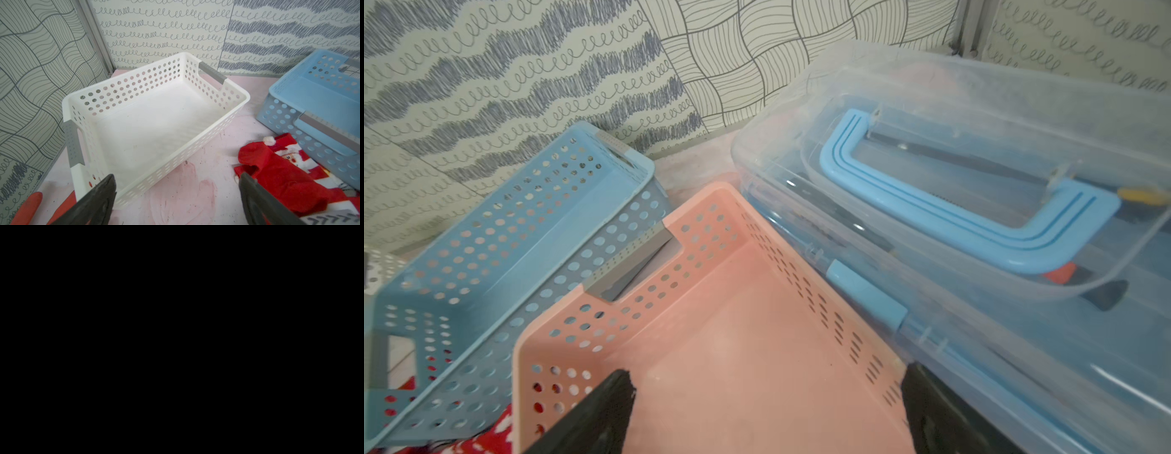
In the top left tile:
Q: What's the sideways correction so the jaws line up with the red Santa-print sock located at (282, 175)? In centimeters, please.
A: Right by 16.7 centimeters.
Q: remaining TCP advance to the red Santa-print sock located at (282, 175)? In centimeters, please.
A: 7.2 centimeters.
